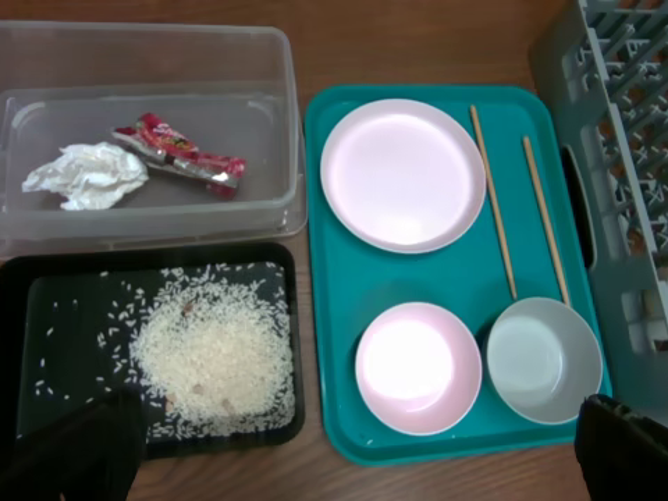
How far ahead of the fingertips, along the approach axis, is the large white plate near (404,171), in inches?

17.1 in.

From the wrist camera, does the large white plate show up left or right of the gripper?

Right.

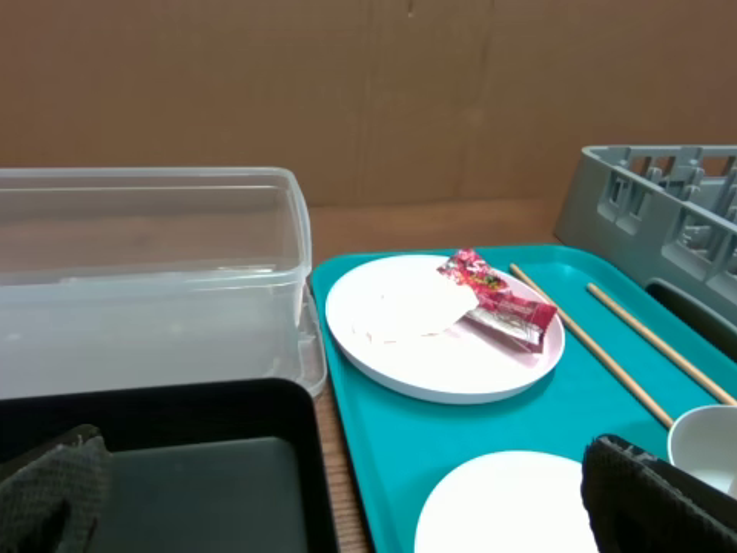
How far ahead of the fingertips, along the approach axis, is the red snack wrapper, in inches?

10.0 in.

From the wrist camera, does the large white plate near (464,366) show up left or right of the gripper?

Right.

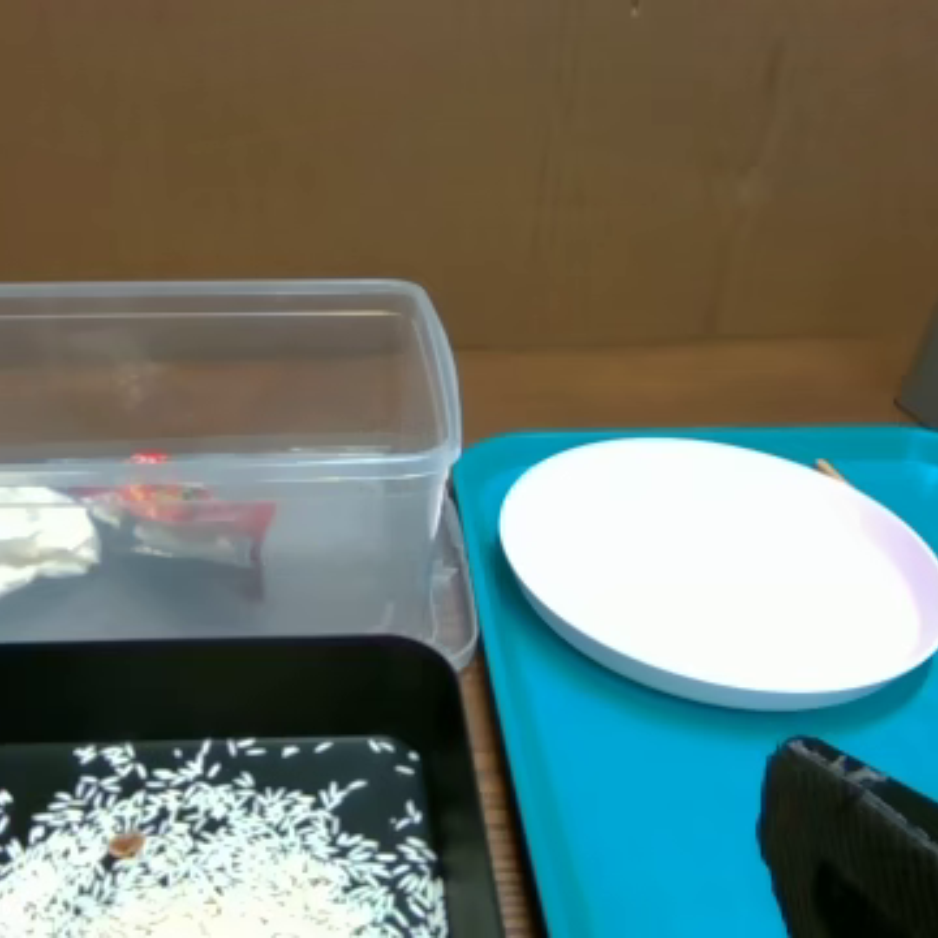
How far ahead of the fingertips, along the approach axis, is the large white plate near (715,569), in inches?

10.0 in.

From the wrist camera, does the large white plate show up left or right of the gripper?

Right.

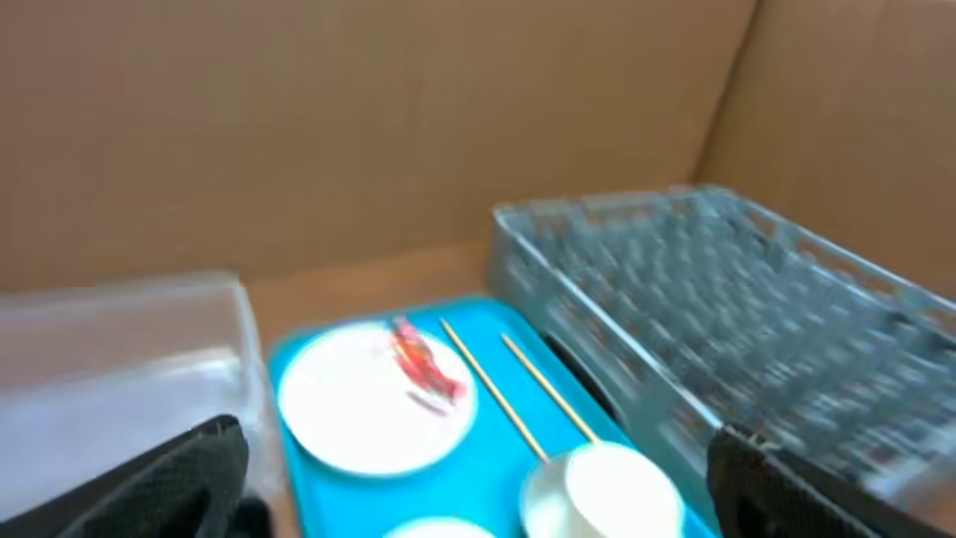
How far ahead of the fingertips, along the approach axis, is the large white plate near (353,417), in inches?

11.2 in.

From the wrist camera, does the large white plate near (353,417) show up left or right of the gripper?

Left.

